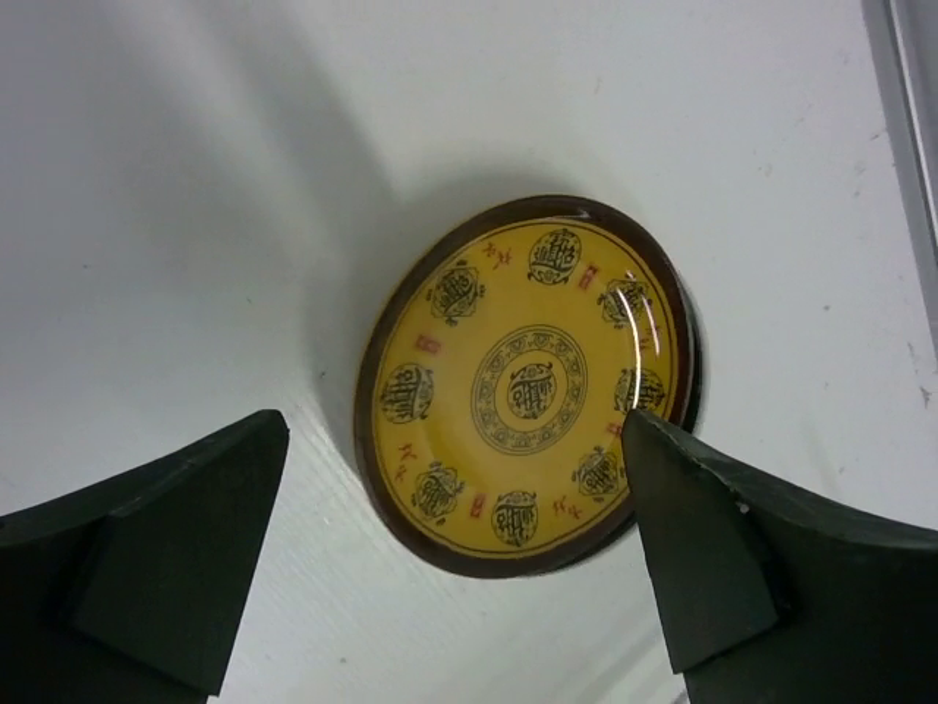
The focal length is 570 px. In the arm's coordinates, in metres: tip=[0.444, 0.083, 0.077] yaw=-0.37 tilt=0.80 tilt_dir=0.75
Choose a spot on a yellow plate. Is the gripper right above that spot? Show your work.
Yellow plate: at (543, 323)
Where the gripper would land: (388, 378)
Offset right in the image ≈ 0.064 m
Offset up in the image ≈ 0.015 m
Image right, in the arm's axes = (cos(yaw), sin(yaw)) = (cos(-0.37), sin(-0.37)) = (0.932, -0.362)
Image up, in the arm's axes = (-sin(yaw), cos(yaw)) = (0.362, 0.932)
Move = offset right × image right + offset up × image up = 0.064 × (0.932, -0.362) + 0.015 × (0.362, 0.932) = (0.065, -0.009) m
Target = tip + move = (0.444, 0.083) + (0.065, -0.009) = (0.509, 0.074) m
Length of the move = √(0.065² + (-0.009)²) = 0.066 m
Lined up (within 0.02 m)? 0.066 ≥ 0.02, so no
